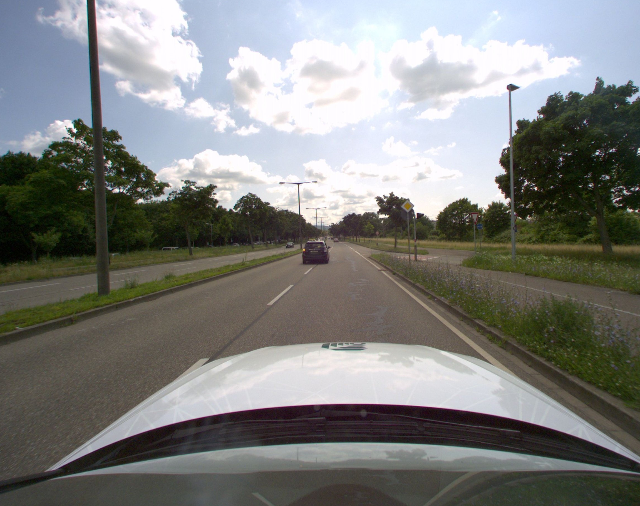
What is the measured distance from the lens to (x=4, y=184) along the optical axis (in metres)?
38.3

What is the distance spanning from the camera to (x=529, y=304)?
3.61 metres

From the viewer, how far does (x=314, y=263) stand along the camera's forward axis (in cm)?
1898

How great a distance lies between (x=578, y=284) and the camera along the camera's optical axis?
22.2 ft

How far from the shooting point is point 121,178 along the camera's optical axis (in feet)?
78.2

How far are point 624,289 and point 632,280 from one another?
27 centimetres

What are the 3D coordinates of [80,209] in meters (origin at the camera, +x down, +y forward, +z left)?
(-3.30, 21.66, 17.95)

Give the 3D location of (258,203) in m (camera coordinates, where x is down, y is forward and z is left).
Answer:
(-10.65, 58.88, 12.92)

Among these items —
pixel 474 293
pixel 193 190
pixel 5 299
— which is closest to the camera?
pixel 474 293

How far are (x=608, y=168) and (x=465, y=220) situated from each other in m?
47.1

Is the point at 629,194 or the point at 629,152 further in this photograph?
the point at 629,194

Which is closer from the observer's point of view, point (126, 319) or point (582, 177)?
point (126, 319)

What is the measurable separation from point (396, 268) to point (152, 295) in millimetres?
9056

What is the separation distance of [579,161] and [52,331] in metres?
24.5

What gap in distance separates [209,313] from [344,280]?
554cm

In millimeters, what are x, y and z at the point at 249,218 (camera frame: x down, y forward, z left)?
(-7638, 61194, 15557)

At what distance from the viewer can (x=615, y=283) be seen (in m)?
6.01

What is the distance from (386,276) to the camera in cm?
1142

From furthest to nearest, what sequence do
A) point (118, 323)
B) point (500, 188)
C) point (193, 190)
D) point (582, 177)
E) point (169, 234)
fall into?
1. point (169, 234)
2. point (193, 190)
3. point (500, 188)
4. point (582, 177)
5. point (118, 323)

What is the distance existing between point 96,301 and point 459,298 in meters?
8.25

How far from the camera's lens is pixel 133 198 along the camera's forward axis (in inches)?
1019

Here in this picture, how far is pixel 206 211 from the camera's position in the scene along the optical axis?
107ft

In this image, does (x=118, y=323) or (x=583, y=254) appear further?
(x=583, y=254)
